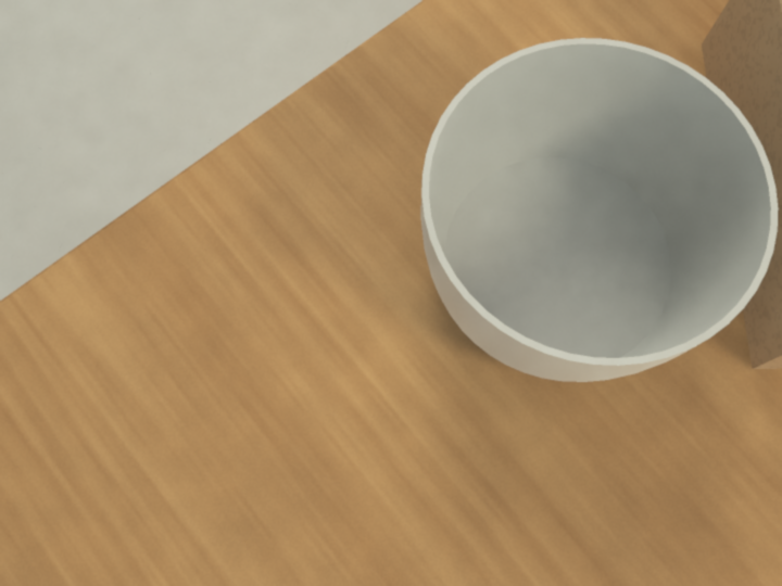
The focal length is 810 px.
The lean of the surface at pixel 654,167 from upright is 13°.
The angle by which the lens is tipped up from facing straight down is 17°.
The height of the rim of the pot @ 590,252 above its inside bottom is 6 centimetres.
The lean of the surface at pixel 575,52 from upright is 1°.
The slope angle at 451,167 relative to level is 81°.
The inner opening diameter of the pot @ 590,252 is 10 centimetres.
